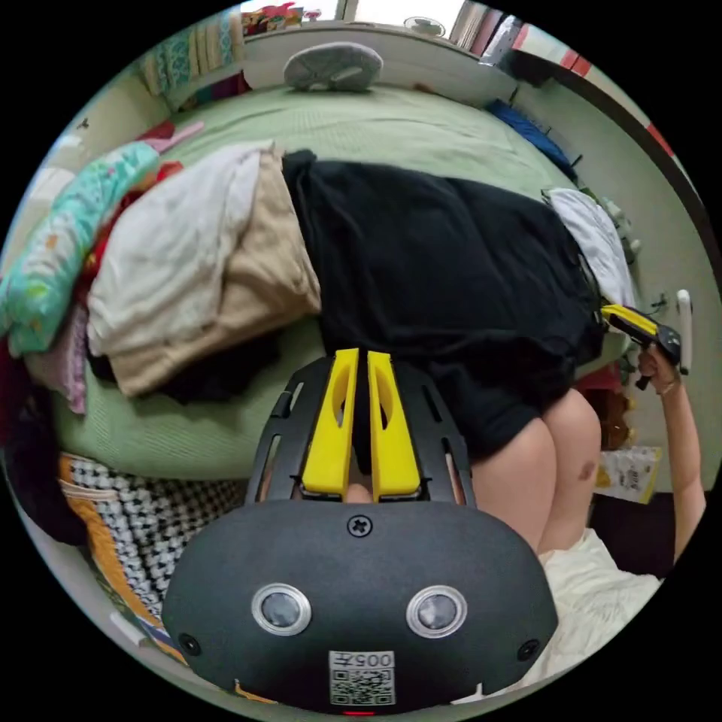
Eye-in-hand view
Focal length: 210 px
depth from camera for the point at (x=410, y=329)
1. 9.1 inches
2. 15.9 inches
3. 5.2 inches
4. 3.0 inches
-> 1.
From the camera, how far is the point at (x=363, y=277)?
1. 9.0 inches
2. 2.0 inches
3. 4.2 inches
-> 1.
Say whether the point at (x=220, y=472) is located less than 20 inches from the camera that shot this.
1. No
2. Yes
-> 2.
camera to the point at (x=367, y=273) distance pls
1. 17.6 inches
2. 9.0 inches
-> 2.
